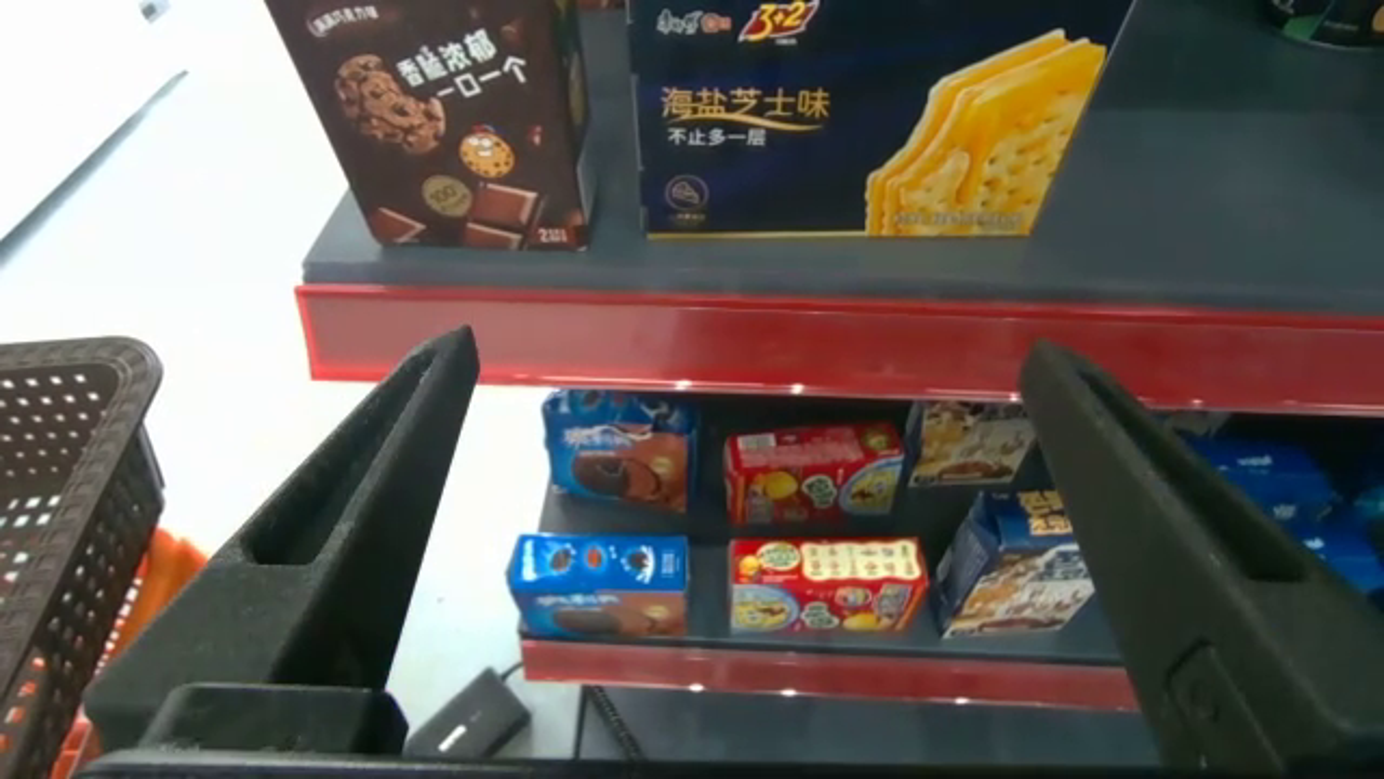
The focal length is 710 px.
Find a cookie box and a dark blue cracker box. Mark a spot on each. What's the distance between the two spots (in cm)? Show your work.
Cookie box: pixel (597, 585), depth ~ 53.2 cm
Dark blue cracker box: pixel (848, 117), depth ~ 25.0 cm
Offset in the image plane ~ 27.0 cm
Depth offset = 53.2 - 25.0 = 28.2 cm
Straight-line distance = sqrt(offset in the image plane**2 + depth offset**2) = sqrt(27.0**2 + 28.2**2) = 39.0 cm
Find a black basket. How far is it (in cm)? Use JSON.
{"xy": [50, 425], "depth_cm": 36.1}
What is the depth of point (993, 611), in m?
0.539
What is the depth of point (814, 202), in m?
0.276
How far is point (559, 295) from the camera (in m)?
0.280
